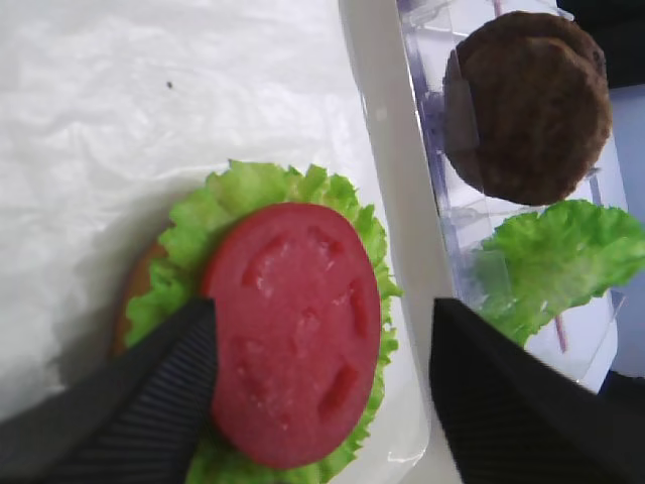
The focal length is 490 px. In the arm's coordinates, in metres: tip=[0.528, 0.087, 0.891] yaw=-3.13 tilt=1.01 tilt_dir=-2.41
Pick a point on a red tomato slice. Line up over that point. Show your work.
Red tomato slice: at (297, 333)
Spot straight below the gripper: (237, 333)
Error right in the picture: about 0.025 m
Error up in the picture: about 0.000 m
Picture right, in the arm's axes = (cos(yaw), sin(yaw)) = (cos(-3.13), sin(-3.13)) = (-1.000, -0.012)
Picture up, in the arm's axes = (-sin(yaw), cos(yaw)) = (0.012, -1.000)
Move = error right * picture right + error up * picture up = 0.025 * (-1.000, -0.012) + 0.000 * (0.012, -1.000) = (-0.025, 0.000) m
Target = tip + move = (0.528, 0.087) + (-0.025, 0.000) = (0.503, 0.087) m
Distance to move = sqrt((-0.025)^2 + 0.000^2) = 0.025 m
Lined up already (within 0.02 m)? 0.025 >= 0.02, so no
